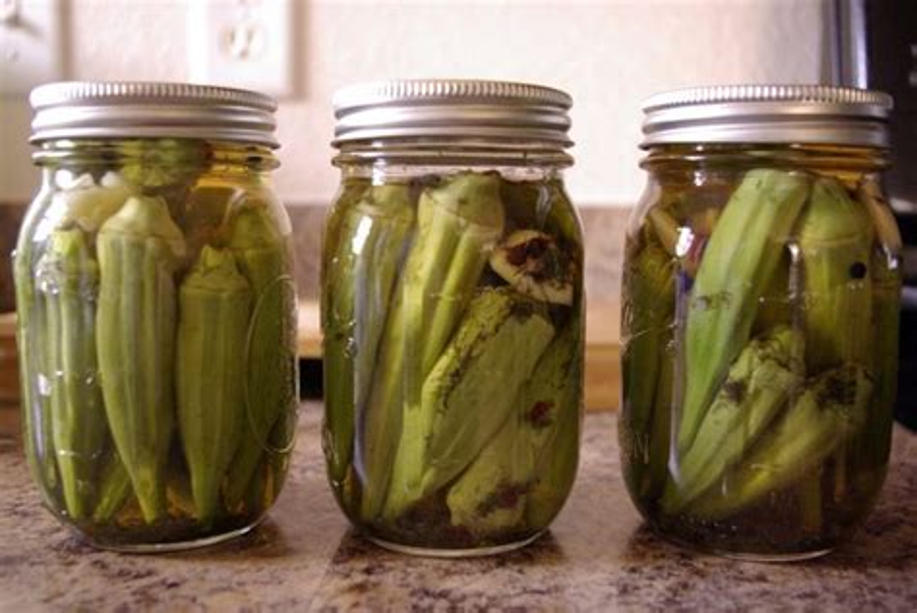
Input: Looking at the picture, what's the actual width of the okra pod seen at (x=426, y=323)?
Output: Approx. 19 millimetres.
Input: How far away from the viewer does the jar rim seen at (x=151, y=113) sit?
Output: Approx. 441 millimetres.
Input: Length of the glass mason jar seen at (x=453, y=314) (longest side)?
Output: Approx. 138 millimetres.
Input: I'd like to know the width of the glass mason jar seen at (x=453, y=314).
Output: Approx. 76 millimetres.
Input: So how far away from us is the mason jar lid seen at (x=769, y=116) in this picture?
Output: Approx. 440 millimetres.
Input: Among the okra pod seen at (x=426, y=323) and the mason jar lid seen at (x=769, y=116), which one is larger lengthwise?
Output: The okra pod.
